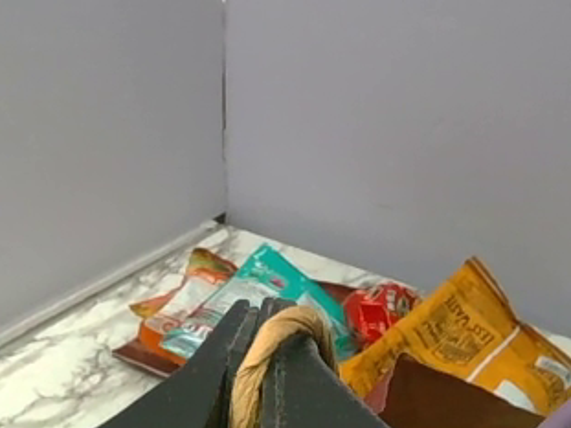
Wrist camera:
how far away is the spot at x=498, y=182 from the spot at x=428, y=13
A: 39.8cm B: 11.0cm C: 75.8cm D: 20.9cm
D

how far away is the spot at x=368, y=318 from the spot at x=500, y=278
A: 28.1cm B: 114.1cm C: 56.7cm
A

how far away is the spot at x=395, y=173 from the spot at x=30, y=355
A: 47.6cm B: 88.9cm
A

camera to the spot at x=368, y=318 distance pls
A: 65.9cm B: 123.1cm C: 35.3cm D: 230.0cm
A

